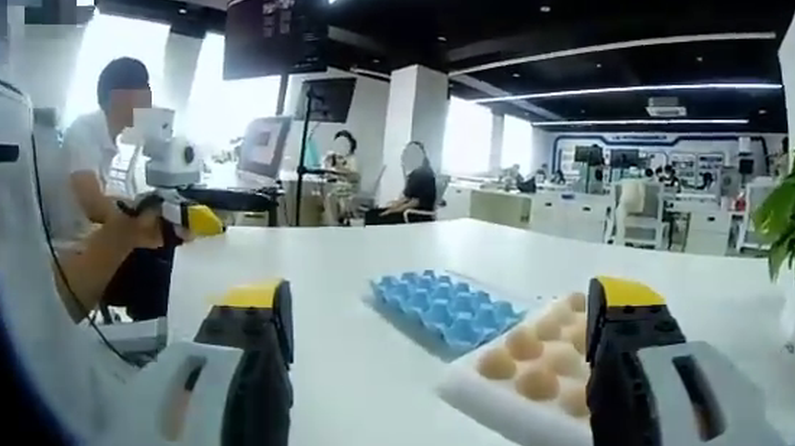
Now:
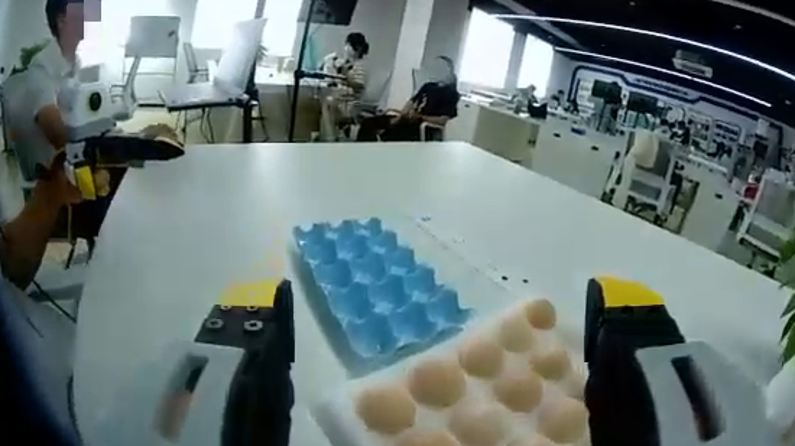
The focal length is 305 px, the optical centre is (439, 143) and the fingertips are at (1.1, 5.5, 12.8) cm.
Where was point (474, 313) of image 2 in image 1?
[528, 312]
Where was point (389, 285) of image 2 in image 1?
[461, 303]
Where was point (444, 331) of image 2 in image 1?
[512, 324]
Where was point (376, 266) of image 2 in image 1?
[444, 295]
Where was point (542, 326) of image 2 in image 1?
[581, 310]
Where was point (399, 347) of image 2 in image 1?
[485, 335]
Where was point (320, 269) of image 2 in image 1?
[404, 301]
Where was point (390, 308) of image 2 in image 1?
[469, 315]
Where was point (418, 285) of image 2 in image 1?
[481, 301]
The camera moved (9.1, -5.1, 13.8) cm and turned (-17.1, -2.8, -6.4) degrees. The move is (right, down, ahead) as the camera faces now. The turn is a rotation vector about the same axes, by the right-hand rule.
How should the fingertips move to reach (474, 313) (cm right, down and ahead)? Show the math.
Match in image 1: (528, 312)
Lens distortion: too large to triangulate
Estimated depth ≈ 30.6 cm
Right of the camera ≈ 4.0 cm
Down from the camera ≈ 19.4 cm
Offset = (right, down, depth) - fingertips = (4.0, 19.4, 30.6) - (1.1, 5.5, 12.8) = (2.9, 13.9, 17.8) cm
Between the fingers? no
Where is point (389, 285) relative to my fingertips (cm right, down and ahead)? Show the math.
Match in image 1: (461, 303)
Lens distortion: too large to triangulate
Estimated depth ≈ 32.1 cm
Right of the camera ≈ -5.7 cm
Down from the camera ≈ 16.3 cm
Offset = (right, down, depth) - fingertips = (-5.7, 16.3, 32.1) - (1.1, 5.5, 12.8) = (-6.8, 10.8, 19.3) cm
Between the fingers? no
